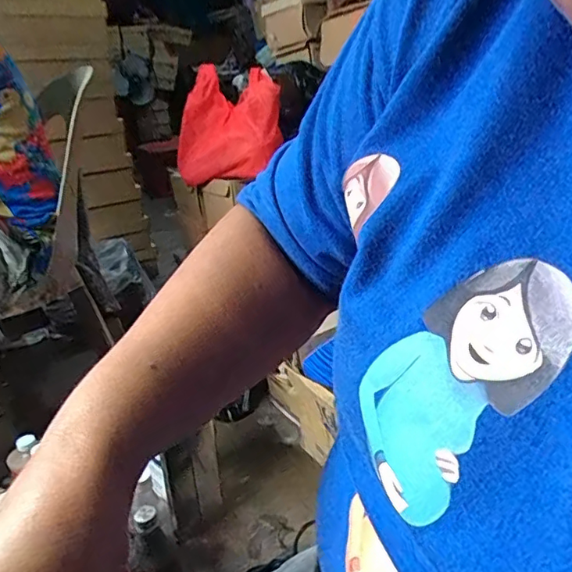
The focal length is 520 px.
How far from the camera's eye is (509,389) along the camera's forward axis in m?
0.151

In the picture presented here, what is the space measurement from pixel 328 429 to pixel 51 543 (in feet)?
2.606

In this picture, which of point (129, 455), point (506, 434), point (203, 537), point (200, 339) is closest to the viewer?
point (506, 434)

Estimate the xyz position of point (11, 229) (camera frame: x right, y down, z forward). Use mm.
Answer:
(-457, -94, 867)

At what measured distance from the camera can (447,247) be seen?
0.182 m

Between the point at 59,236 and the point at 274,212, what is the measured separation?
0.757 metres

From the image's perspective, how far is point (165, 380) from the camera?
0.847 ft

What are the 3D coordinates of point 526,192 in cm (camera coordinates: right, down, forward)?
(7.8, -3.0, 17.0)

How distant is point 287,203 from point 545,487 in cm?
20.6

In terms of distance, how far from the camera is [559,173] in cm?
16.4

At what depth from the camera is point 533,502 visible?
13.7 centimetres

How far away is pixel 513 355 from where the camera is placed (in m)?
0.154

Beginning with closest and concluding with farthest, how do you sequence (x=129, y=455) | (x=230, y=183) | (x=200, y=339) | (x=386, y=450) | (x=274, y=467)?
(x=386, y=450)
(x=129, y=455)
(x=200, y=339)
(x=274, y=467)
(x=230, y=183)

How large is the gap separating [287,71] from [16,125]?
646mm

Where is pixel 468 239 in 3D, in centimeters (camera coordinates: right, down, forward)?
(6.2, -1.6, 17.8)

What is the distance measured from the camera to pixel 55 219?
3.049 feet

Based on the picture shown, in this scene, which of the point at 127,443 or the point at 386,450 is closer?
the point at 386,450

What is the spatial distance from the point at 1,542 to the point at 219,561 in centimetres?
73.8

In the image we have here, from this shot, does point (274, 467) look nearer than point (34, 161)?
No

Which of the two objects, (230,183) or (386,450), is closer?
(386,450)

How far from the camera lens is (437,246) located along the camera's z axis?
0.185 m

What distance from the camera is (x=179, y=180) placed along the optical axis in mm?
1362

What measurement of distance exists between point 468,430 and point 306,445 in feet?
2.997
